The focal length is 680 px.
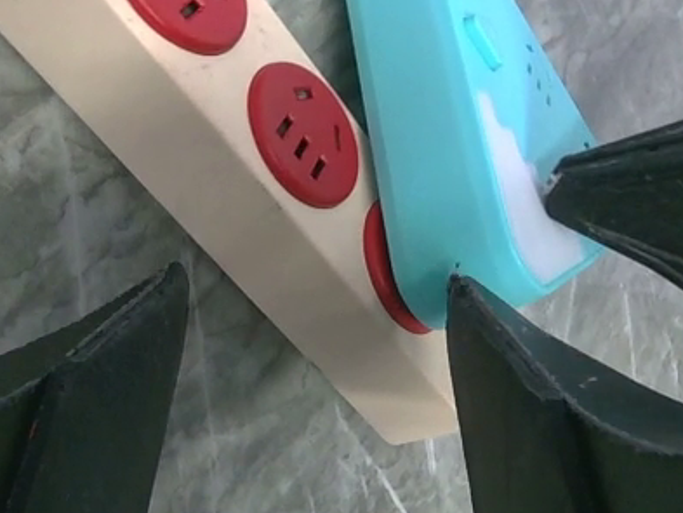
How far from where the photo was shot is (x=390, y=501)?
0.22m

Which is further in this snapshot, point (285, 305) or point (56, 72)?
point (285, 305)

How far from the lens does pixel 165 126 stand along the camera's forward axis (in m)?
0.14

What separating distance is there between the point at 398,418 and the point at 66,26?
130mm

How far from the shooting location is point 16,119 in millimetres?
154

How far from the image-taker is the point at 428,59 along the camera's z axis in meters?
0.17

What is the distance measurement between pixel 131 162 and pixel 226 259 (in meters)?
0.03

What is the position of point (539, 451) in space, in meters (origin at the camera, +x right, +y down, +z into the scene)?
(0.023, 0.023, 0.082)

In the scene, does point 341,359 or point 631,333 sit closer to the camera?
point 341,359

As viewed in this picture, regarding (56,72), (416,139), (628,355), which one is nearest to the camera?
(56,72)

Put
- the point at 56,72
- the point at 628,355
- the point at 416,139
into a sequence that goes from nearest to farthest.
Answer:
1. the point at 56,72
2. the point at 416,139
3. the point at 628,355

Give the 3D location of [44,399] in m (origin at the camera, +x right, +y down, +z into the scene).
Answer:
(-0.036, 0.017, 0.083)

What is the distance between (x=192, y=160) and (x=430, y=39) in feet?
0.22

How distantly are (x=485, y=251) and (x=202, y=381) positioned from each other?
83 millimetres

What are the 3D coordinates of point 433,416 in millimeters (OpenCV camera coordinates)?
(25, 43, 186)

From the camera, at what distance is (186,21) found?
0.14m

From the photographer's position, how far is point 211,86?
140 millimetres

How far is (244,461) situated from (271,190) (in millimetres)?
84

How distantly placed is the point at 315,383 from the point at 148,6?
118mm

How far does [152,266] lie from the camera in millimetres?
174

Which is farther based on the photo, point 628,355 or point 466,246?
point 628,355

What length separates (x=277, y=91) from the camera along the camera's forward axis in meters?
0.15

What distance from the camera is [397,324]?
0.553ft
